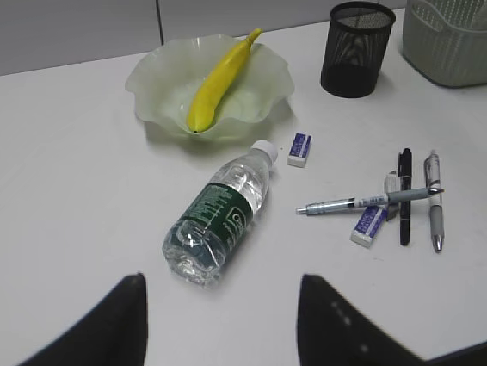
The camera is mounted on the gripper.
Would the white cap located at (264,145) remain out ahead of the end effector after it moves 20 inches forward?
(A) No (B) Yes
(A)
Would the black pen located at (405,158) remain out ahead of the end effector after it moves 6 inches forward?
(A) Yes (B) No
(A)
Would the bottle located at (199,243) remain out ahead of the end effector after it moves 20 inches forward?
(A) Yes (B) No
(B)
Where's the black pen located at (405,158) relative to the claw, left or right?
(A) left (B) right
(B)
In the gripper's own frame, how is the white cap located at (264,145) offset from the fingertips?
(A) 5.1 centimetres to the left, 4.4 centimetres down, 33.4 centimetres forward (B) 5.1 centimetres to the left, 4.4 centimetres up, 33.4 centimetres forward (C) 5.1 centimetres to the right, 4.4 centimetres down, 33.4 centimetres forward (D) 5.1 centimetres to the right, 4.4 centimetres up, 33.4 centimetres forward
(C)
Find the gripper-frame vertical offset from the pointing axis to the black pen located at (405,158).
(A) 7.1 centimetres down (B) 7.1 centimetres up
(A)
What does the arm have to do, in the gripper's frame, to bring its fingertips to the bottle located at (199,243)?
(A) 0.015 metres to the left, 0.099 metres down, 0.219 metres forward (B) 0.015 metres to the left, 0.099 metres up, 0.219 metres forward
(A)
